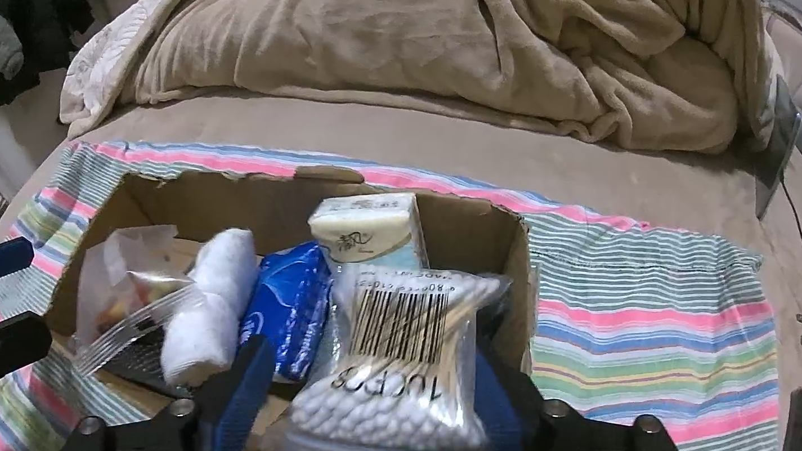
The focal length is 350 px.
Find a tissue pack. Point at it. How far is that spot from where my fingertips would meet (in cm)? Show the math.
Where the fingertips would meet: at (371, 342), depth: about 12.9 cm
Tissue pack: at (368, 227), depth: about 14.2 cm
Forward = object depth - fingertip depth = 14.2 - 12.9 = 1.3 cm
Right of the fingertips: about -0.1 cm
Down from the fingertips: about -4.5 cm
Straight-line distance = sqrt(forward^2 + right^2 + down^2) = sqrt(1.3^2 + (-0.1)^2 + (-4.5)^2) = 4.7 cm
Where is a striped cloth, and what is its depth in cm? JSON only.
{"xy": [655, 328], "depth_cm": 16.3}
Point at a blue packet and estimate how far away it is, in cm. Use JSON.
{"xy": [289, 306], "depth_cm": 15.6}
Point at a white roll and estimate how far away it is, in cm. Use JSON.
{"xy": [211, 306], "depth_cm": 14.1}
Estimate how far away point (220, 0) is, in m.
0.376
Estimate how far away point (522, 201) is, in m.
0.228
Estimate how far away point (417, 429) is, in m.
0.088
